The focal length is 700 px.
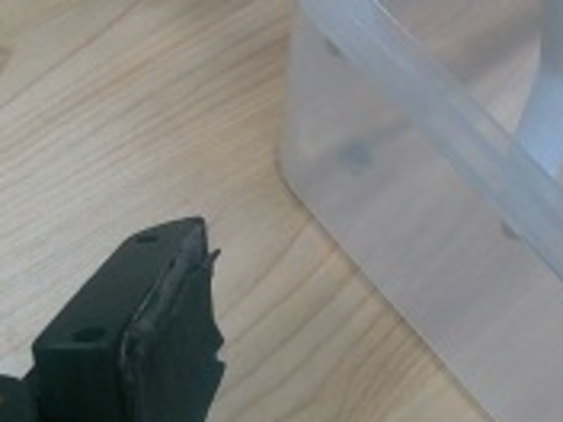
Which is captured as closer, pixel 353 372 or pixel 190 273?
pixel 190 273

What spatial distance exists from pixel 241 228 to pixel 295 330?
0.130 ft

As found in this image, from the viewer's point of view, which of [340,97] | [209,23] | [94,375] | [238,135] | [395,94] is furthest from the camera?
[209,23]

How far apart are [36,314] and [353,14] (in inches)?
5.28

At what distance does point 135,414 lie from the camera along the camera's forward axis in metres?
0.075

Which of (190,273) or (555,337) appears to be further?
(555,337)

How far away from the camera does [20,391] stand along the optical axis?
0.074 meters

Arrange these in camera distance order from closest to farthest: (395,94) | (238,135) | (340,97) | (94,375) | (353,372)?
(94,375)
(395,94)
(340,97)
(353,372)
(238,135)

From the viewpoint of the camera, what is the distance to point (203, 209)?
23.7 cm

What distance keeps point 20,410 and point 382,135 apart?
13.0cm

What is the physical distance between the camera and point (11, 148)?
0.243 m

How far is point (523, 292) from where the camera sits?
18.2 cm

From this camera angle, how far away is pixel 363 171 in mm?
199

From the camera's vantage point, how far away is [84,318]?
0.260ft

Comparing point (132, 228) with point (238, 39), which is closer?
point (132, 228)

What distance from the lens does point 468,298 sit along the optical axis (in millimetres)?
198

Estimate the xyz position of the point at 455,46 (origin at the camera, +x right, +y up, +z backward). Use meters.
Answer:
(0.070, 0.065, -0.276)

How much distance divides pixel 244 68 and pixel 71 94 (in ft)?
0.199

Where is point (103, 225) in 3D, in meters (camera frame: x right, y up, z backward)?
(-0.056, -0.005, -0.232)

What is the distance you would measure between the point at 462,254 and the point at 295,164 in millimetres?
67

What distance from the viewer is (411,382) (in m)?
0.215

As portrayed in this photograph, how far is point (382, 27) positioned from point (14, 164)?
0.475 ft

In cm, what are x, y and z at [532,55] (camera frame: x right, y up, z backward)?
(10.2, 6.3, -27.7)
